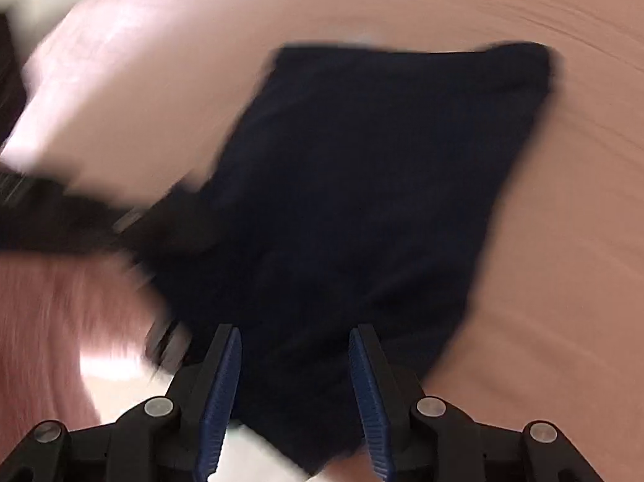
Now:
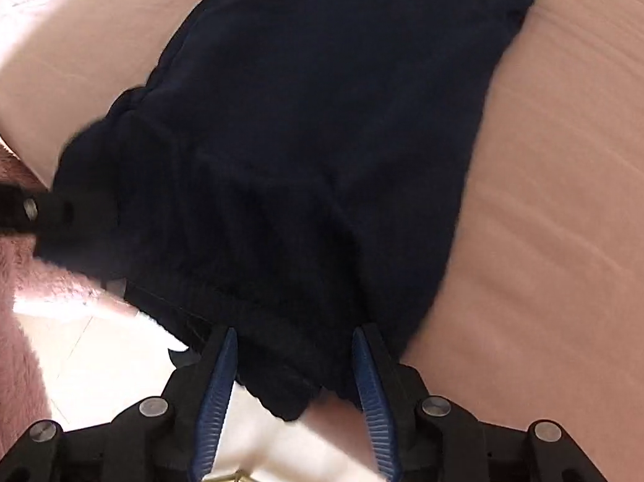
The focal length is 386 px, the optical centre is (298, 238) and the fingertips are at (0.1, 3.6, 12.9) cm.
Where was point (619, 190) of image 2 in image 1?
[611, 295]
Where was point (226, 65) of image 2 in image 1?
[268, 179]
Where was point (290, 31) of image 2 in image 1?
[324, 146]
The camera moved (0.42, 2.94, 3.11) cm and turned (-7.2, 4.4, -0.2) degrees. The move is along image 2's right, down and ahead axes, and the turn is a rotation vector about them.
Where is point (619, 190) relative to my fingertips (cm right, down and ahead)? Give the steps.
Same point in image 1: (611, 295)
Lens distortion: noticeable, but triangulation still works here
Corrected for the turn = (611, 295) rotated by (7.2, -4.4, 0.2) degrees = (562, 245)
Parallax in x = 562 - 619 = -57 px
Pixels from centre = 562 - 298 = 264 px
Depth = (focal length * move right - pixels from centre * move ahead) / parallax = (386 * 0.42 - 264 * 3.11) / (-57) = (162.12 - 821.04) / (-57) = -658.92 / (-57) = 11.6 cm
Right of the camera ≈ 13.2 cm
Down from the camera ≈ -2.0 cm
From the fingertips = (right, down, depth) - fingertips = (13.2, -2.0, 11.6) - (0.1, 3.6, 12.9) = (13.1, -5.6, -1.3) cm
Would the fingertips close on that exact spot? no
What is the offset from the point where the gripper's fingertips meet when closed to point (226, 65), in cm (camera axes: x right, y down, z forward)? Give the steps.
Same point in image 1: (268, 179)
Lens distortion: too large to triangulate
Depth ≈ 18.0 cm
Right of the camera ≈ -3.7 cm
Down from the camera ≈ -8.8 cm
From the fingertips = (right, down, depth) - fingertips = (-3.7, -8.8, 18.0) - (0.1, 3.6, 12.9) = (-3.8, -12.4, 5.1) cm
Would the fingertips close on that exact spot? no
